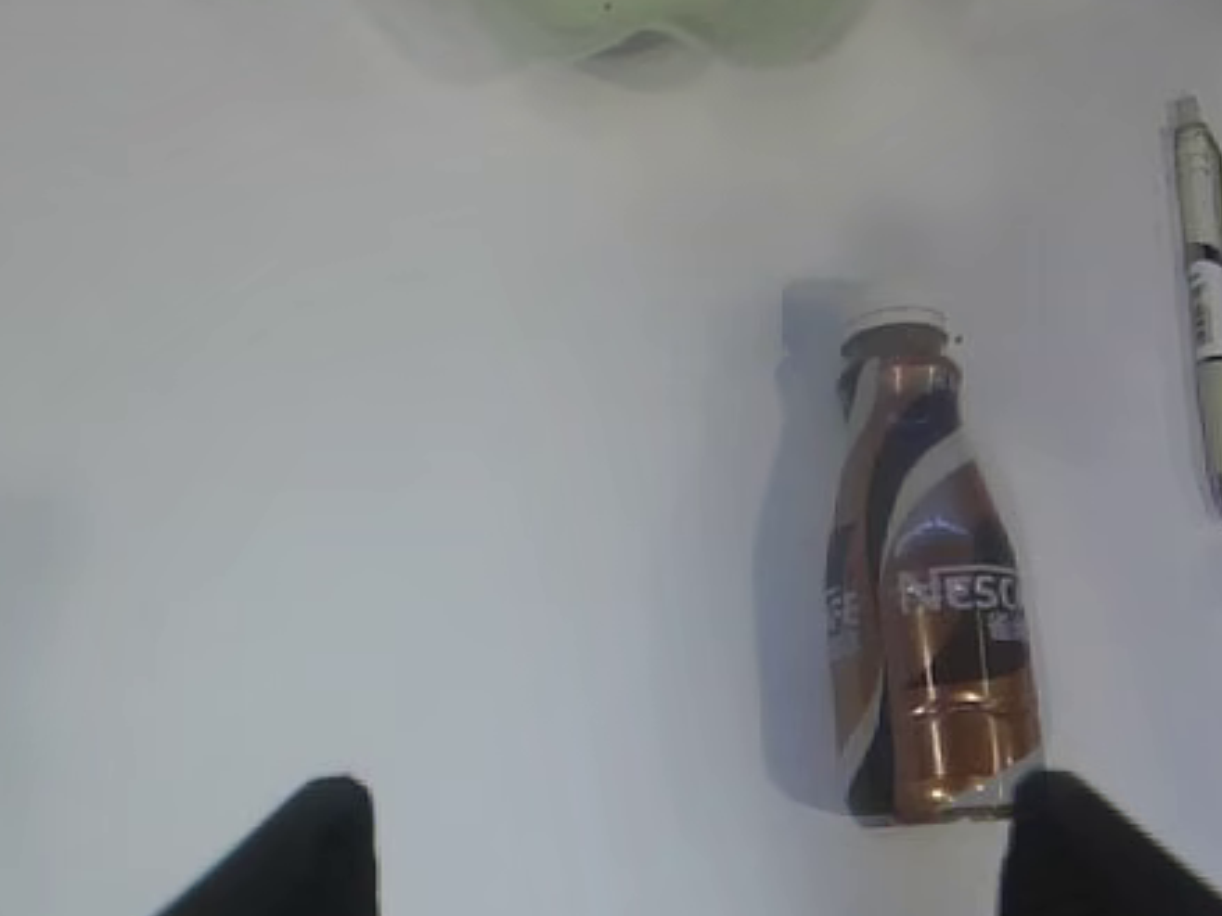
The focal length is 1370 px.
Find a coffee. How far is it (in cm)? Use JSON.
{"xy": [919, 599], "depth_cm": 38.4}
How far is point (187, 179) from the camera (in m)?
0.452
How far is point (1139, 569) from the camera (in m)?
0.446
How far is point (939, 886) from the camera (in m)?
0.422
